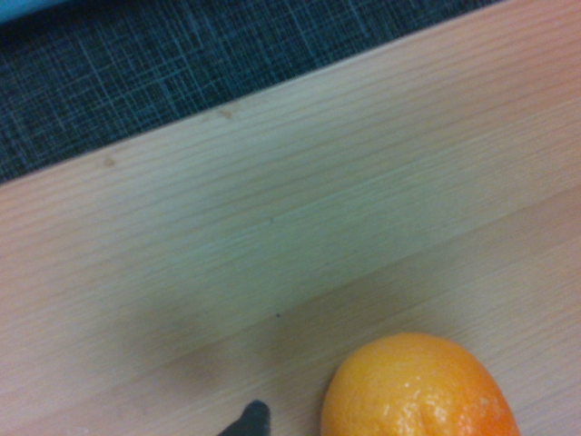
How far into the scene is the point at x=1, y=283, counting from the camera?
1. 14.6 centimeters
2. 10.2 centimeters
1.

